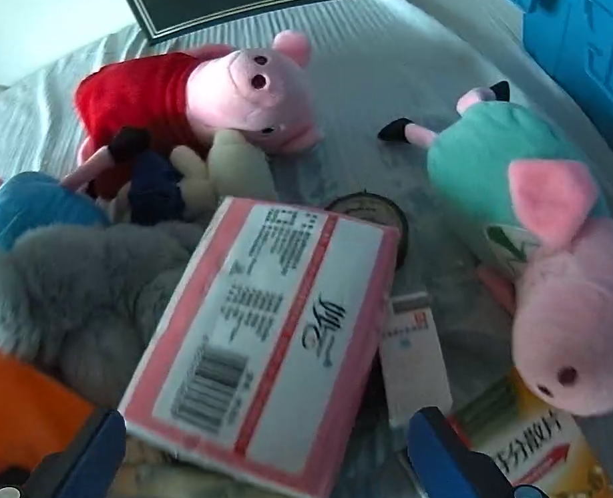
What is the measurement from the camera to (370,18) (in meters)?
0.43

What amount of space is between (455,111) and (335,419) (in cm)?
26.8

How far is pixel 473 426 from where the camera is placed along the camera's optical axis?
0.566 feet

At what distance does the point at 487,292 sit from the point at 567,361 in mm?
100

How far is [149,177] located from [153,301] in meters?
0.10

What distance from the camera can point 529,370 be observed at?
0.454ft

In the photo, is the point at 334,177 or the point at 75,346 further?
the point at 334,177

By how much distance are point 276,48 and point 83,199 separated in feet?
0.57

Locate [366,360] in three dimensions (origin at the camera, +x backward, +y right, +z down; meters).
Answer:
(-0.156, 0.024, 0.043)

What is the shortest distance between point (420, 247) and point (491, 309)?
0.06 m

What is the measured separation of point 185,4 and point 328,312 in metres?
0.47

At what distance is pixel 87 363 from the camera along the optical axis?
0.17 meters

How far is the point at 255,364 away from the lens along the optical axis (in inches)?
5.78

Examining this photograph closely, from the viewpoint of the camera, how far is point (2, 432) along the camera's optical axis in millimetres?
138

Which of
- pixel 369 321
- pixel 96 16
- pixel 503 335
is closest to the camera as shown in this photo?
pixel 369 321

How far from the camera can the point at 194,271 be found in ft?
0.57

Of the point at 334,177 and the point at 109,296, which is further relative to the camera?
the point at 334,177

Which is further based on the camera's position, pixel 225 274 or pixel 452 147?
pixel 452 147

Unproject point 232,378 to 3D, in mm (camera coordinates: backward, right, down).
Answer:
(-144, -27, 48)

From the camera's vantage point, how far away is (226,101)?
0.23 meters

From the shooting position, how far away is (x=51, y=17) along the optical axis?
0.50 metres

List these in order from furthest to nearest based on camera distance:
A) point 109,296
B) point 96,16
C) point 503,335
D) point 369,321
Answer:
point 96,16 > point 503,335 > point 109,296 > point 369,321

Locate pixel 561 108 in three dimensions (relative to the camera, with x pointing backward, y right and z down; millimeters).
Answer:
(-316, 239, -137)
